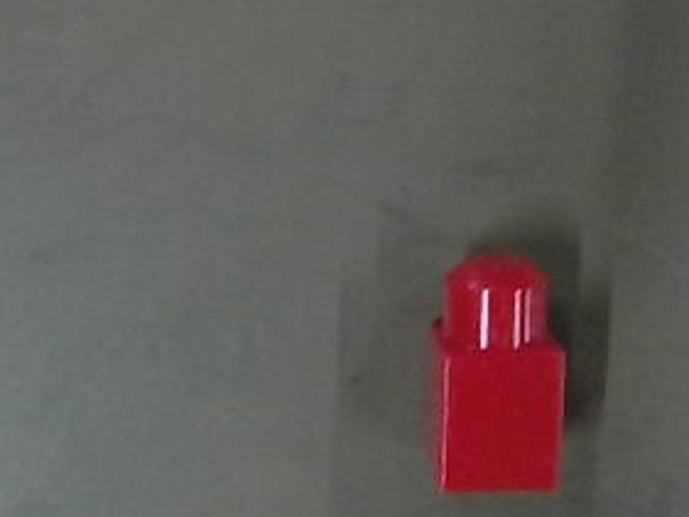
width of the red block in scene - 3.3 centimetres
est. length of the red block - 5.9 centimetres
